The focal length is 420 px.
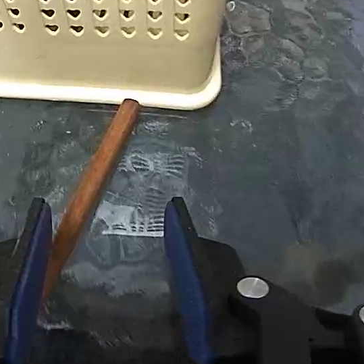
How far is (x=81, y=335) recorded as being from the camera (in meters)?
0.125

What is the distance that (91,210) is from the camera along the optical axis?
14.5 cm

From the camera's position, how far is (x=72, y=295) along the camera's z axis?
13.1 cm

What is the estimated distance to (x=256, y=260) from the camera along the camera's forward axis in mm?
140

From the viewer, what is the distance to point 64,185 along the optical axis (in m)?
0.149

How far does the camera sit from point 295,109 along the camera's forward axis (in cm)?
17.0

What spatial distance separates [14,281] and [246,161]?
9.9 cm

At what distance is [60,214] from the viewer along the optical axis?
0.143m

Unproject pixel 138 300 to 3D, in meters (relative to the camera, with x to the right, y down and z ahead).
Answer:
(-0.013, 0.039, 0.132)

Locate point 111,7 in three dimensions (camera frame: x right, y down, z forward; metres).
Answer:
(-0.022, -0.055, 0.123)

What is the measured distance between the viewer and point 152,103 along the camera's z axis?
162mm

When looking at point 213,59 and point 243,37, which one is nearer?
point 213,59

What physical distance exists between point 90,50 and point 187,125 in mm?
48

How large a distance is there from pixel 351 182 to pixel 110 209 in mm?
93

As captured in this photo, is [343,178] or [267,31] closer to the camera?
[343,178]

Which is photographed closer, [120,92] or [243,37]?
[120,92]

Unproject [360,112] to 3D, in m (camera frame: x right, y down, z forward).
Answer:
(0.080, -0.027, 0.172)

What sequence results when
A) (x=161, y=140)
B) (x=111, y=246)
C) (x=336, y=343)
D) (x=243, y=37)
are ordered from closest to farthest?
1. (x=336, y=343)
2. (x=111, y=246)
3. (x=161, y=140)
4. (x=243, y=37)

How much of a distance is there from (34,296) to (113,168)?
70mm

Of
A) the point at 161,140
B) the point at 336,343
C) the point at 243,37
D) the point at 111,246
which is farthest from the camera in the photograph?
the point at 243,37

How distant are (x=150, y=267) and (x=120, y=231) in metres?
0.017

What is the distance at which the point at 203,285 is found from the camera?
0.088 m
